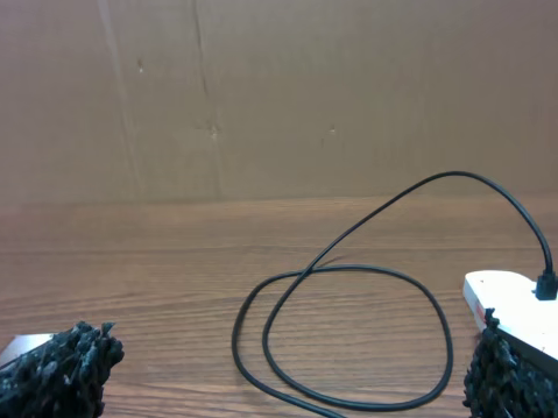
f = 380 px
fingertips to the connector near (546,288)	27.0 cm
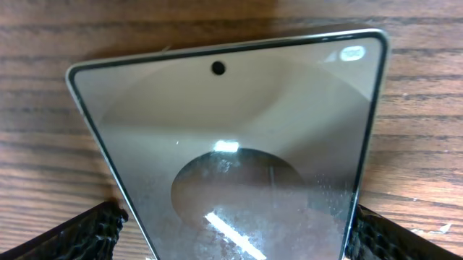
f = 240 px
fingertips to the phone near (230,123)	4.4 cm
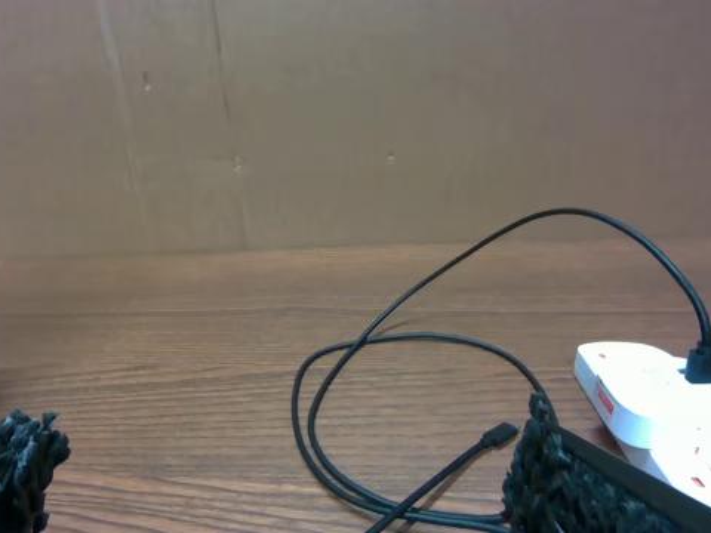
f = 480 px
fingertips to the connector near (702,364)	28.5 cm
